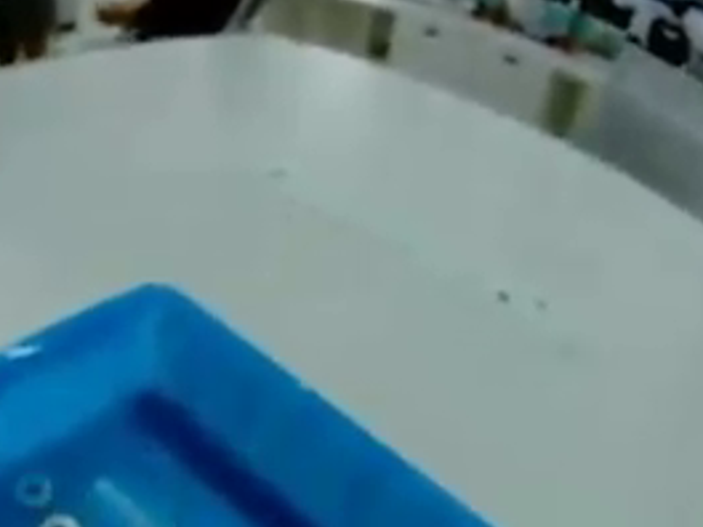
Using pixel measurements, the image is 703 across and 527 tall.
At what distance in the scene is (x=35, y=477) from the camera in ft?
0.57

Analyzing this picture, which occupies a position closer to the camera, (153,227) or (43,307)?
(43,307)

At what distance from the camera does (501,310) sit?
14.61 inches

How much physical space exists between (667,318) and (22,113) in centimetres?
64.1

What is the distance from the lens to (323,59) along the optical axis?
36.64 inches

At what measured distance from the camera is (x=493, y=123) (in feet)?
2.68

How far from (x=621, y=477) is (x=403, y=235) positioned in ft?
0.76

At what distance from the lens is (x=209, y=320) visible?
19.9 cm

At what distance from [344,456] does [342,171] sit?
35.2 cm

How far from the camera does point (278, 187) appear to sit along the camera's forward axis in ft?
1.45

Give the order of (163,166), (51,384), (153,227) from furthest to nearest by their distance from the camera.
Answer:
1. (163,166)
2. (153,227)
3. (51,384)

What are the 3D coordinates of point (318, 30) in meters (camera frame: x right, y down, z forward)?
(-0.129, -1.447, 3.313)

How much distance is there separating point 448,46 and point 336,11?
1.23 metres

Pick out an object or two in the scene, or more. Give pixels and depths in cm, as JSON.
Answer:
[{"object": "container", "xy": [320, 469], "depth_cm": 18.1}]

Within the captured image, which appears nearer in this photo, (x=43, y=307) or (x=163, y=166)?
(x=43, y=307)

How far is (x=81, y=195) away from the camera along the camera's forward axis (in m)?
0.37

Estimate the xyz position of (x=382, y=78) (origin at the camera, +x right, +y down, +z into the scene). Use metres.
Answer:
(0.063, -0.302, 0.898)

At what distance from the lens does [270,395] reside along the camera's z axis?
0.618 ft
